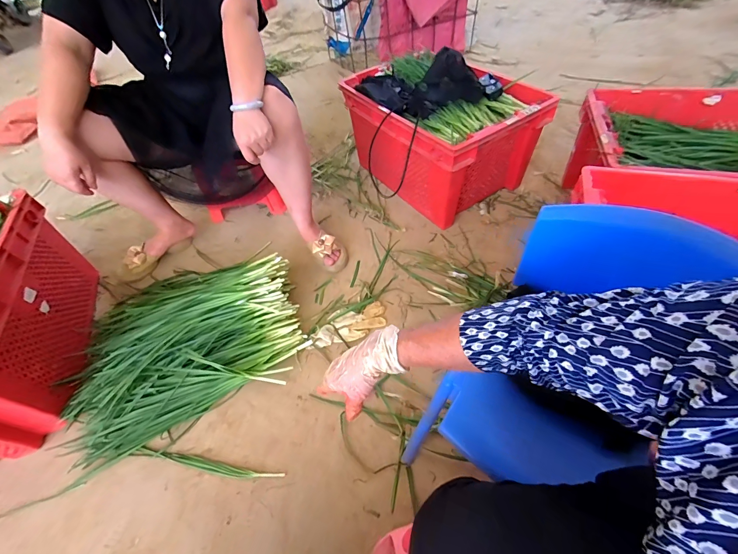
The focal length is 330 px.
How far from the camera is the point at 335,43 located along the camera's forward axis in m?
2.155

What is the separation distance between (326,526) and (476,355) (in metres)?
0.504

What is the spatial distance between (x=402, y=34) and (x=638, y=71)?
1.226 meters

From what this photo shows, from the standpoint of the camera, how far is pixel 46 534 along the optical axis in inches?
25.54

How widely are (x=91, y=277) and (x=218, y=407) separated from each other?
2.238 ft

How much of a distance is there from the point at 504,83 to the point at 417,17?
123.5cm

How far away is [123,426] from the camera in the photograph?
74.7 cm

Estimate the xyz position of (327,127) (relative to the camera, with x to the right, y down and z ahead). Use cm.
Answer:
(-21.3, -76.6, 168.2)

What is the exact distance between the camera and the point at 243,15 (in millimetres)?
723

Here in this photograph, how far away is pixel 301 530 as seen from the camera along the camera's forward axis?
629 mm

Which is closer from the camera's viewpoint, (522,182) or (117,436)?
(117,436)

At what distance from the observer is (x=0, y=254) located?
736mm

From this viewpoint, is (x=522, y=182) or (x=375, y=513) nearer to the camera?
(x=375, y=513)

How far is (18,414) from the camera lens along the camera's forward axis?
0.689m

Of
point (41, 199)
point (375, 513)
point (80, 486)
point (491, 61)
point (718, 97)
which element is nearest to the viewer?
point (375, 513)

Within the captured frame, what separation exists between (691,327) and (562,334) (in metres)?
0.101

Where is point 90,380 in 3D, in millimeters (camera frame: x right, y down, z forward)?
(-669, 247, 785)

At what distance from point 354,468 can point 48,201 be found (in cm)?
163.7

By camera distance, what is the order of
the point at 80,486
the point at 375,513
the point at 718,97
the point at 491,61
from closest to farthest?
the point at 375,513 < the point at 80,486 < the point at 718,97 < the point at 491,61

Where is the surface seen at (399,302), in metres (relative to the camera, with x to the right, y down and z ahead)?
(0.087, 0.072, 0.940)

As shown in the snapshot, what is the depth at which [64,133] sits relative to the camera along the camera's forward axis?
0.702 m

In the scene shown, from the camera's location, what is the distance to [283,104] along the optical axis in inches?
30.05
